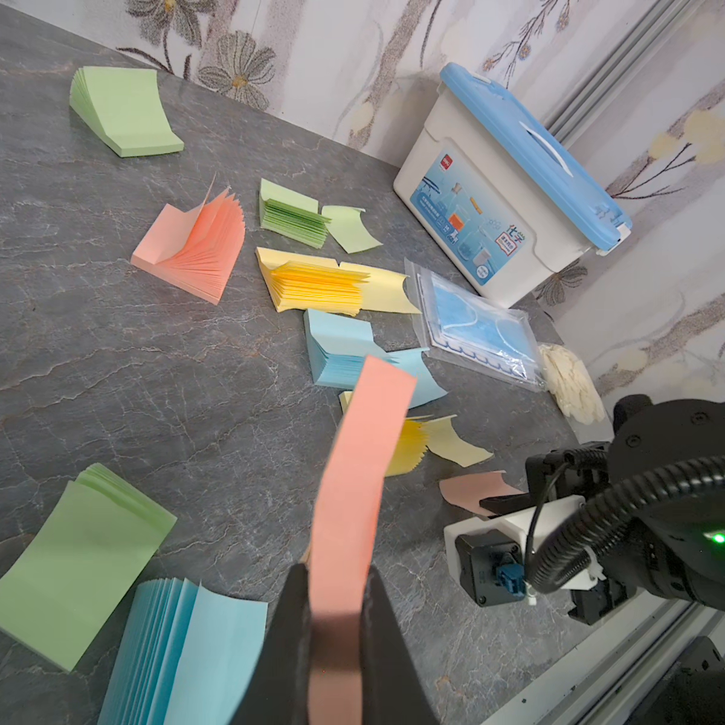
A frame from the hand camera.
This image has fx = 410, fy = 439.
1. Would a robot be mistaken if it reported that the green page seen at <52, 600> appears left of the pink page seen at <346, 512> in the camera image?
no
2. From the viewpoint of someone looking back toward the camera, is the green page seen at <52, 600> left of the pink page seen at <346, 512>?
no
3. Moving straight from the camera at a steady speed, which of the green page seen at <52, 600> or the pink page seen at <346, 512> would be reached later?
the green page
